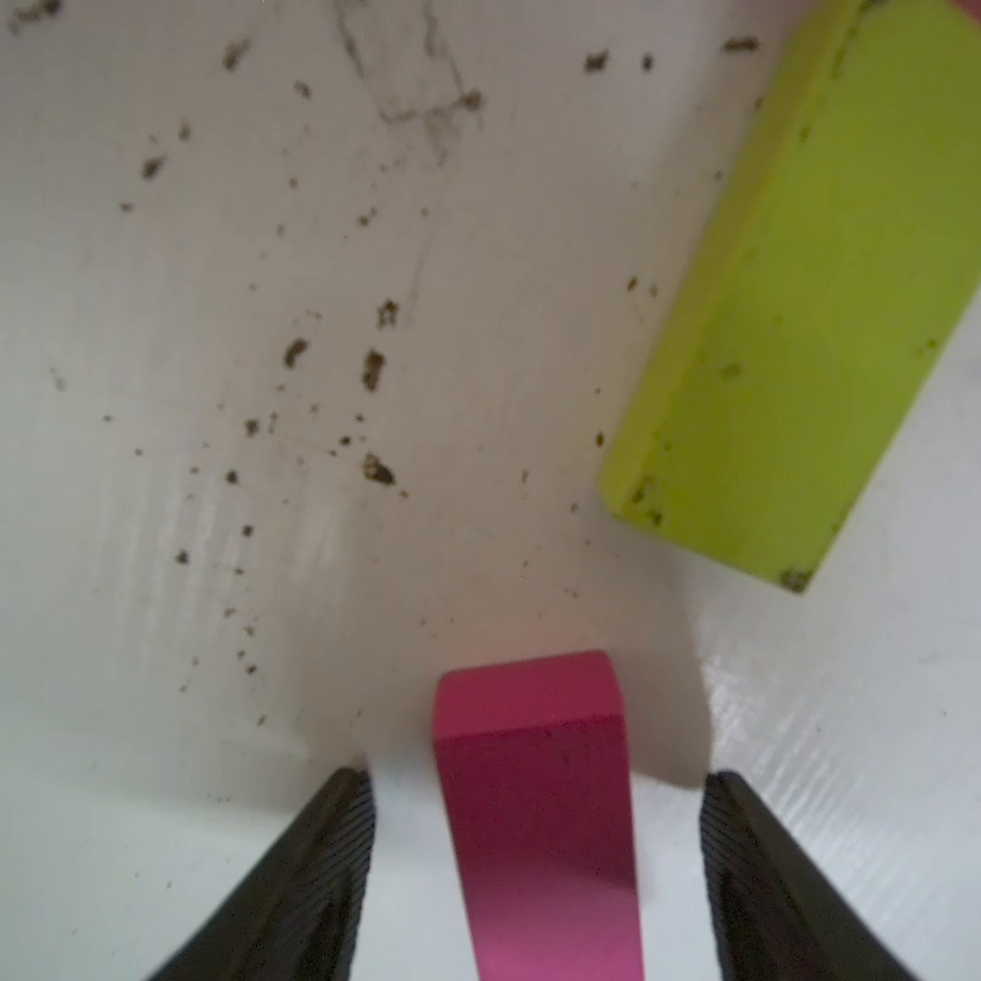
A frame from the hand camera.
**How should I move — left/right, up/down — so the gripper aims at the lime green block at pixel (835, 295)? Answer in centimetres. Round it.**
right: 3; up: 8

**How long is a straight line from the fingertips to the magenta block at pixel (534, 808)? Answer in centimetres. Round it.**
2

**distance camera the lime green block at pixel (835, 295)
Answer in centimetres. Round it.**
6

